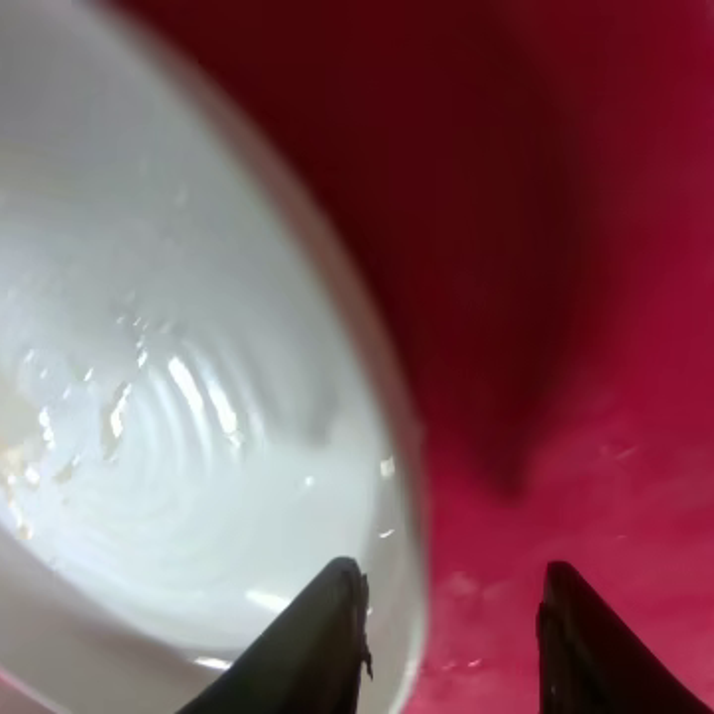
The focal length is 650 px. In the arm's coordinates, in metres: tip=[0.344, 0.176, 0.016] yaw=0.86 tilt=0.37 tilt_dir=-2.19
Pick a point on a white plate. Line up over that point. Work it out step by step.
White plate: pixel (116, 425)
Spot straight below the gripper: (491, 500)
Offset right in the picture: about -0.084 m
Offset up in the picture: about -0.002 m
Picture right, in the arm's axes = (cos(yaw), sin(yaw)) = (cos(0.86), sin(0.86)) = (0.652, 0.758)
Picture up, in the arm's axes = (-sin(yaw), cos(yaw)) = (-0.758, 0.652)
Move = offset right * picture right + offset up * picture up = -0.084 * (0.652, 0.758) + (-0.002) * (-0.758, 0.652) = (-0.053, -0.065) m
Goal = tip + move = (0.344, 0.176) + (-0.053, -0.065) = (0.291, 0.111) m
Distance to move = sqrt((-0.053)^2 + (-0.065)^2) = 0.084 m
Lined up already (within 0.02 m)? 0.084 >= 0.02, so no
